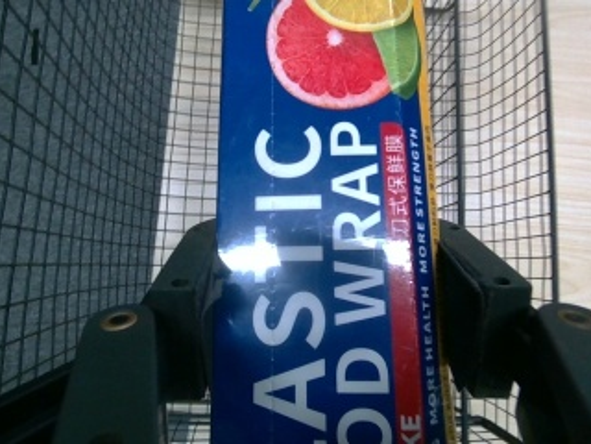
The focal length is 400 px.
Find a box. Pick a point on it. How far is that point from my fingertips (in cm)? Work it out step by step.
Where the fingertips would meet: pixel (318, 248), depth: about 11.4 cm
Box: pixel (329, 370), depth: about 7.7 cm
Ahead = object depth - fingertip depth = 7.7 - 11.4 = -3.7 cm
Right of the fingertips: about -0.1 cm
Down from the fingertips: about 2.1 cm
Total distance = sqrt(ahead^2 + right^2 + down^2) = sqrt((-3.7)^2 + (-0.1)^2 + 2.1^2) = 4.3 cm
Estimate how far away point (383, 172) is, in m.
0.085
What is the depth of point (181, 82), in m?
0.350
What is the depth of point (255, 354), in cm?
7.9
